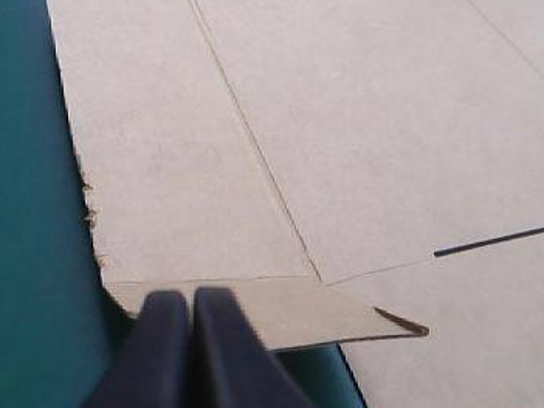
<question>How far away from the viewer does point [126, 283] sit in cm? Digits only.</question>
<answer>34.8</answer>
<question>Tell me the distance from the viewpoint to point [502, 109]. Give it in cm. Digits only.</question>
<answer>44.0</answer>
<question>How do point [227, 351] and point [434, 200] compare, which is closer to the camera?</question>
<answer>point [227, 351]</answer>
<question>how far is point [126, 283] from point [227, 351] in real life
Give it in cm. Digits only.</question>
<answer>26.0</answer>
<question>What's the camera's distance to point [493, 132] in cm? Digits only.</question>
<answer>42.7</answer>
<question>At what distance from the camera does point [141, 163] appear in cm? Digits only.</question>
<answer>40.2</answer>
